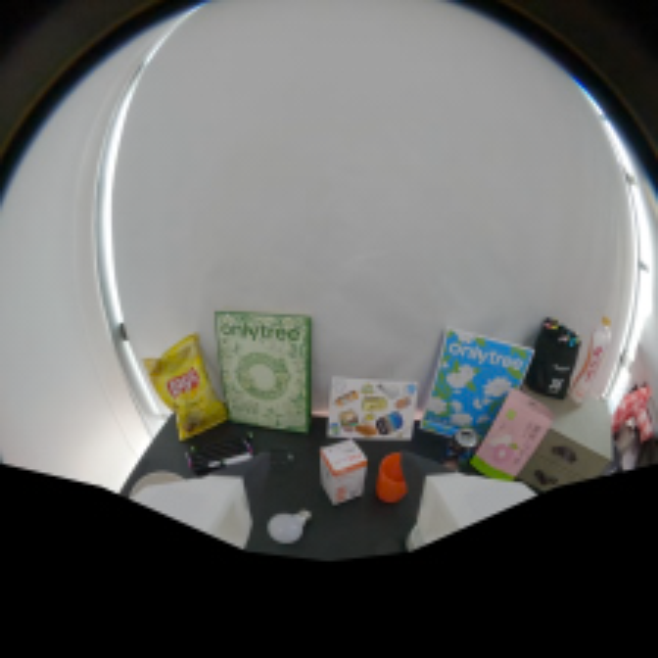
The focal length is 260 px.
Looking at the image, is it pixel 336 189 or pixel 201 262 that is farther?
pixel 201 262

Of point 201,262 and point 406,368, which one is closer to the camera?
point 201,262

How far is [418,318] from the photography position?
501 mm

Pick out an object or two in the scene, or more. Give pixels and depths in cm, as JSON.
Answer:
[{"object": "green Onlytree box", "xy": [265, 368], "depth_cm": 53.5}, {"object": "white blob", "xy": [289, 524], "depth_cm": 32.4}, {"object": "small box", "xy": [342, 471], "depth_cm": 36.7}]

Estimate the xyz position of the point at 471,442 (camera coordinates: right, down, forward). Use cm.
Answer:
(28.7, 22.5, 42.4)

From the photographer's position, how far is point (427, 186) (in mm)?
386

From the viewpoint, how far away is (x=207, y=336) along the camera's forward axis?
555 mm

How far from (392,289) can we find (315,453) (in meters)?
0.392

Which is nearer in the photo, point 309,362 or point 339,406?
point 309,362

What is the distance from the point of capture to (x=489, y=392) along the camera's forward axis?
47.4 centimetres

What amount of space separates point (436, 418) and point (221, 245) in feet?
2.040

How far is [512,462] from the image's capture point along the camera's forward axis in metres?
0.402

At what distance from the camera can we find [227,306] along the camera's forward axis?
517 millimetres

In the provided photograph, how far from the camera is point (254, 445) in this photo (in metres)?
0.541

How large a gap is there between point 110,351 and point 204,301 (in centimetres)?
37.0

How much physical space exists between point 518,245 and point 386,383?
440 mm

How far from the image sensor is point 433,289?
1.547ft

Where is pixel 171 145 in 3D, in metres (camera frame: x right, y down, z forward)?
(-0.338, -0.399, 0.352)
